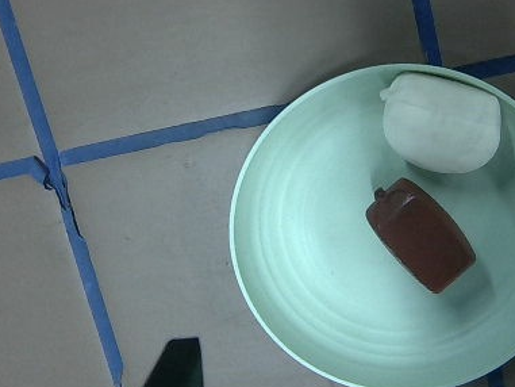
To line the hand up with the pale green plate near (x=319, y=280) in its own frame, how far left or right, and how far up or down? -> 27 mm to the left, 62 mm down.
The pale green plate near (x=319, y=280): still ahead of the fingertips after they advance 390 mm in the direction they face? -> No.
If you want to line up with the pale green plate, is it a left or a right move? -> Left.
